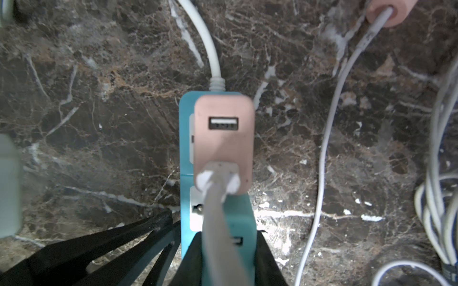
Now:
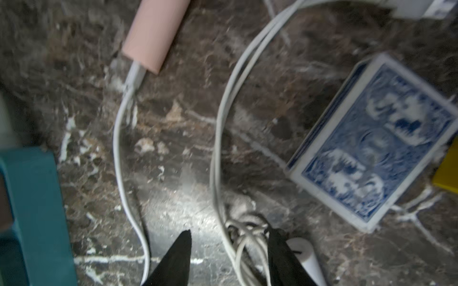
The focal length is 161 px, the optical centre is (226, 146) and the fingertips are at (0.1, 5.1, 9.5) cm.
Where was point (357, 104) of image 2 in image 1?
out of view
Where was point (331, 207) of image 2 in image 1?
out of view
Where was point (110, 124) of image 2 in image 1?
[314, 75]
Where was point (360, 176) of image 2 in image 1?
out of view
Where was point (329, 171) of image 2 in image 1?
out of view
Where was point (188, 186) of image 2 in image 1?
[383, 142]
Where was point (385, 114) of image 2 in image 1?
out of view
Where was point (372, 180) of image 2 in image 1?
out of view
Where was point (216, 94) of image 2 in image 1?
[435, 50]
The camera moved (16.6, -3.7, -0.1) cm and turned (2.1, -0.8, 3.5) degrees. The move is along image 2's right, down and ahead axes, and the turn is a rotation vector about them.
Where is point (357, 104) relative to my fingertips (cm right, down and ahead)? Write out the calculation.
Same point in image 1: out of view, so can't triangulate
Depth ≈ 10.1 cm
Right of the camera ≈ 8.3 cm
Down from the camera ≈ -2.5 cm
Offset = (right, down, depth) - fingertips = (8.3, -2.5, 10.1) - (0.1, 5.1, 9.5) = (8.2, -7.6, 0.6) cm
If I closed now, would that point be between the fingertips? no
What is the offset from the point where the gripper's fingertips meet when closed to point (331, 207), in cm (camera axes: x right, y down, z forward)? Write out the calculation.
Same point in image 1: out of view, so can't triangulate
Depth ≈ 11.0 cm
Right of the camera ≈ 7.2 cm
Down from the camera ≈ 3.9 cm
Offset = (right, down, depth) - fingertips = (7.2, 3.9, 11.0) - (0.1, 5.1, 9.5) = (7.1, -1.2, 1.5) cm
If I closed now, would that point be between the fingertips? no
